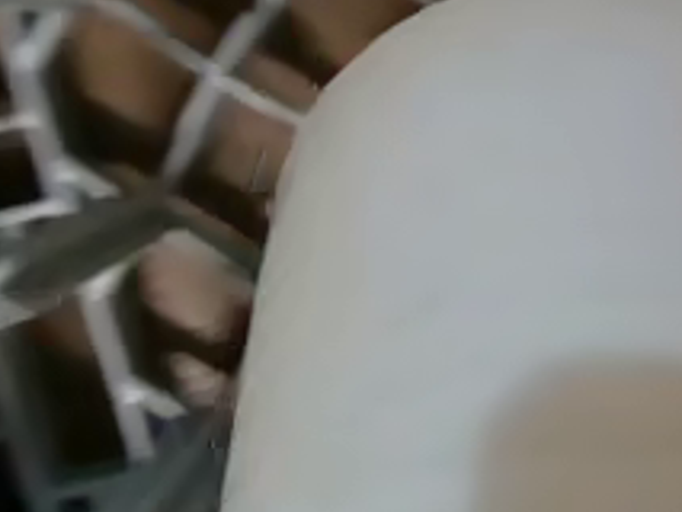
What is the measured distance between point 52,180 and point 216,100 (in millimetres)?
40

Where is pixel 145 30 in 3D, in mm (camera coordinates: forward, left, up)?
(244, 42, 50)

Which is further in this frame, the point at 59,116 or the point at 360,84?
the point at 59,116

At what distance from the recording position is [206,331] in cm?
26.6

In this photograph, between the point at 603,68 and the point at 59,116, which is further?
the point at 59,116

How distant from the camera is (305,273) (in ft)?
0.299

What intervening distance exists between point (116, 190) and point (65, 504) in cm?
7.9

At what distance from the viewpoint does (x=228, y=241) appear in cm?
25.4

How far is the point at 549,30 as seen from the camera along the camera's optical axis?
0.091m

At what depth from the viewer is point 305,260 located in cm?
9.2

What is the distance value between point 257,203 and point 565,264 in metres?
0.183

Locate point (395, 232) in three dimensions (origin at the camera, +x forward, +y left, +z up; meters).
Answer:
(0.085, -0.005, 0.002)

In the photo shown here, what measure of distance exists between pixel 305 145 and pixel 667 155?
0.120 ft

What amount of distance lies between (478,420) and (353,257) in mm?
20

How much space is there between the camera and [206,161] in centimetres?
25.4

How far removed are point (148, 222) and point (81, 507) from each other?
3.08 inches

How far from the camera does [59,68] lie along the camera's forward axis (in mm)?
251

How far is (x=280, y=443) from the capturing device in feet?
0.271

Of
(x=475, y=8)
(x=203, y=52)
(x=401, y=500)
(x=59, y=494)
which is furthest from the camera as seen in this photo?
(x=59, y=494)

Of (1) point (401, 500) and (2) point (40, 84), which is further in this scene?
(2) point (40, 84)

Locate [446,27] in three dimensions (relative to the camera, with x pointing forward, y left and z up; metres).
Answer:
(0.096, -0.010, 0.021)

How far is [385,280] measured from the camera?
8.3cm

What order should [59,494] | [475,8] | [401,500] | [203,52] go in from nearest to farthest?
1. [401,500]
2. [475,8]
3. [203,52]
4. [59,494]
